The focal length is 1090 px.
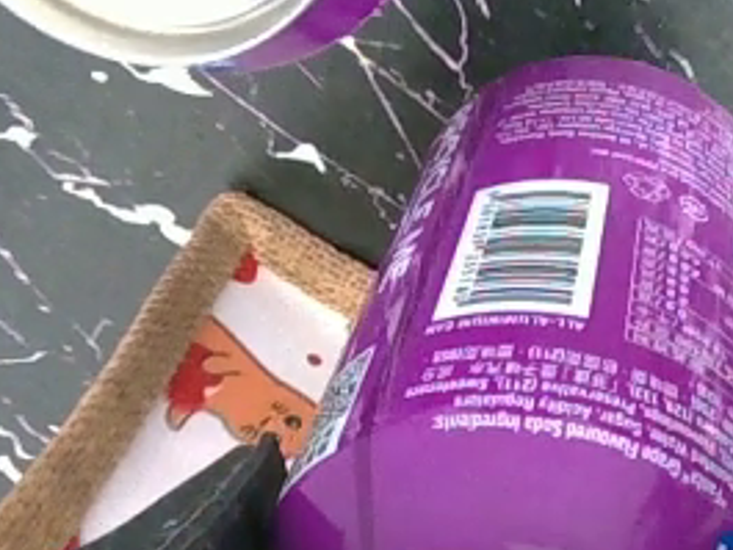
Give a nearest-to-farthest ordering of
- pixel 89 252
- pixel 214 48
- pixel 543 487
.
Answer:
1. pixel 543 487
2. pixel 214 48
3. pixel 89 252

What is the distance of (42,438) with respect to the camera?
0.331 meters

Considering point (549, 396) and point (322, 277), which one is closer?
point (549, 396)

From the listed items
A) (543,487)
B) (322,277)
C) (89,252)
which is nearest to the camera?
(543,487)

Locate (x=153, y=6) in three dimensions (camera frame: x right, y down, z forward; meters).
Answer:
(-0.024, -0.031, 0.134)

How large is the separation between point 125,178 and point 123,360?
74 millimetres

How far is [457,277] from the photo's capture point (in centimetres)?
13.8

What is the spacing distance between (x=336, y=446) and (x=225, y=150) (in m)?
0.159

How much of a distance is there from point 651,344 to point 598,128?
0.052 metres

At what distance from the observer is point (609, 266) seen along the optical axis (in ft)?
0.440

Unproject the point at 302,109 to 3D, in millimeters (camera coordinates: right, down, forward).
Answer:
(-14, -38, 261)

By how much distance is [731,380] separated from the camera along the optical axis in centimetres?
12.5

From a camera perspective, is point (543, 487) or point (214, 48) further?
point (214, 48)

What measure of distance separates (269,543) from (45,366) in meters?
0.205

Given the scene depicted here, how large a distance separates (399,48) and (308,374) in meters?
0.077

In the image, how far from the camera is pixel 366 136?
261 mm

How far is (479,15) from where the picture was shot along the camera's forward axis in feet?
0.788

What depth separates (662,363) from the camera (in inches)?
4.76

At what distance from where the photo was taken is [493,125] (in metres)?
0.177

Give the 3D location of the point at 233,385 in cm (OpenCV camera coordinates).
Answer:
(-2.8, 2.4, 24.2)

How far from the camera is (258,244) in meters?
0.272

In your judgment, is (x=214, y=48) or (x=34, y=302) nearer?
(x=214, y=48)

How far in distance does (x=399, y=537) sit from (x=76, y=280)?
20.8 centimetres
